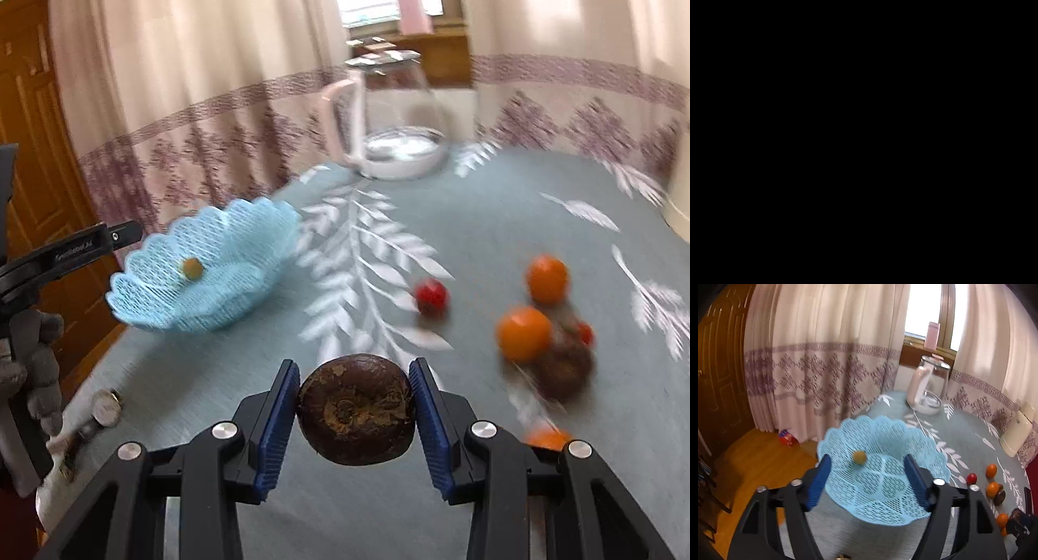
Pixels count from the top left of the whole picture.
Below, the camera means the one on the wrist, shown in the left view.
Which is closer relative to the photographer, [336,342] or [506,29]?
[336,342]

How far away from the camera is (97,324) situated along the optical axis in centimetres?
149.4

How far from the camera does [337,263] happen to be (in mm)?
345

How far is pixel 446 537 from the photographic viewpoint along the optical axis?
132mm

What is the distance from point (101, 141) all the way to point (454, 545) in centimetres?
163.6

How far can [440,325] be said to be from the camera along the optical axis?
0.838ft

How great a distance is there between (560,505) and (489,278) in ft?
0.83

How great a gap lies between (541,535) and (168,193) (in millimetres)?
1405

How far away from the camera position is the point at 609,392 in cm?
16.8

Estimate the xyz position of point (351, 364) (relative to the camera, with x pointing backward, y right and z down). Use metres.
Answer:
(-0.110, 0.002, 0.029)

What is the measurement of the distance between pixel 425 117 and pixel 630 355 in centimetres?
45.1

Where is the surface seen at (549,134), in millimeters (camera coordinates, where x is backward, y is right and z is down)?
(-497, 385, -278)

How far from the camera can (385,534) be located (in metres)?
0.14

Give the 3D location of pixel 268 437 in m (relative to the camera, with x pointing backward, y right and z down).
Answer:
(-0.077, -0.020, 0.040)

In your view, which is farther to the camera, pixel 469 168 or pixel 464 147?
pixel 464 147

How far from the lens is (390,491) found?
162 mm

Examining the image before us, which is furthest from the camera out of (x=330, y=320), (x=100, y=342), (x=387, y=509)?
(x=100, y=342)

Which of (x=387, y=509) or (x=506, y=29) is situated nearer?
(x=387, y=509)

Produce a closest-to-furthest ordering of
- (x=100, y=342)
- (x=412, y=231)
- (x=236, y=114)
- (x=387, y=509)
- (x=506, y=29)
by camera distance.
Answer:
(x=387, y=509)
(x=412, y=231)
(x=506, y=29)
(x=236, y=114)
(x=100, y=342)

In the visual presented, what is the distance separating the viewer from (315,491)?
17.0 centimetres

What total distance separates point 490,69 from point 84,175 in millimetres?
1617

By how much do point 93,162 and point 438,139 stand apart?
4.774 ft

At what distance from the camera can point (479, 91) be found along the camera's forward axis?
1.606ft
